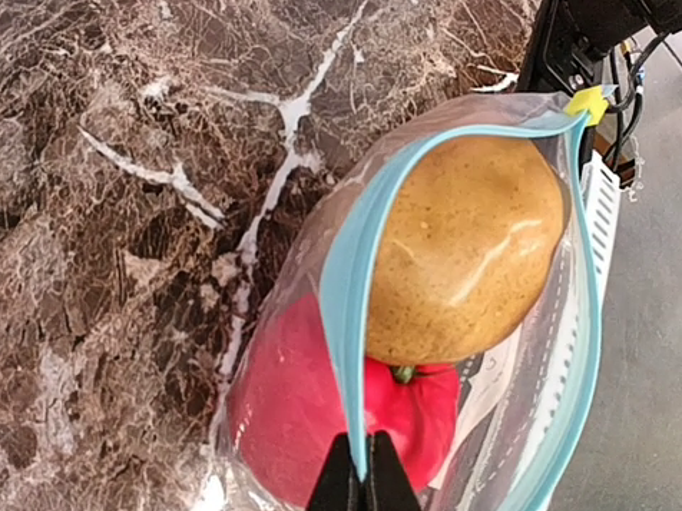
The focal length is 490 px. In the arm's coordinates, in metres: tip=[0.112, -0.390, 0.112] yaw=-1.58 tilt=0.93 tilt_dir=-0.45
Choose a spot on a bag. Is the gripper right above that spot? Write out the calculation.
Bag: pixel (527, 388)
Spot straight below the gripper: (302, 436)
Error right in the picture ~ 0.161 m
Error up in the picture ~ 0.006 m
Picture right, in the arm's axes = (cos(yaw), sin(yaw)) = (cos(-1.58), sin(-1.58)) = (-0.009, -1.000)
Picture up, in the arm's axes = (-sin(yaw), cos(yaw)) = (1.000, -0.009)
Move = error right * picture right + error up * picture up = 0.161 * (-0.009, -1.000) + 0.006 * (1.000, -0.009) = (0.005, -0.161) m
New position = tip + move = (0.112, -0.390) + (0.005, -0.161) = (0.117, -0.551) m
Length of the move = sqrt(0.005**2 + (-0.161)**2) = 0.161 m
Lined up (within 0.02 m)? 0.161 >= 0.02, so no
